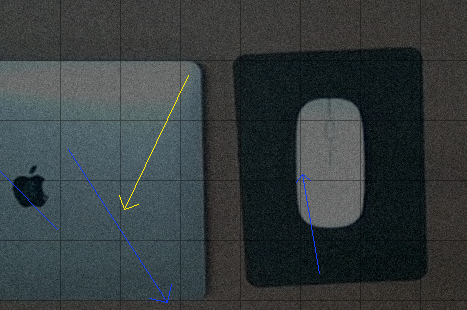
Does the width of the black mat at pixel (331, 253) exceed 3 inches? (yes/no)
yes
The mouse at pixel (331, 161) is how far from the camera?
22 inches
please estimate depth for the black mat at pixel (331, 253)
23 inches
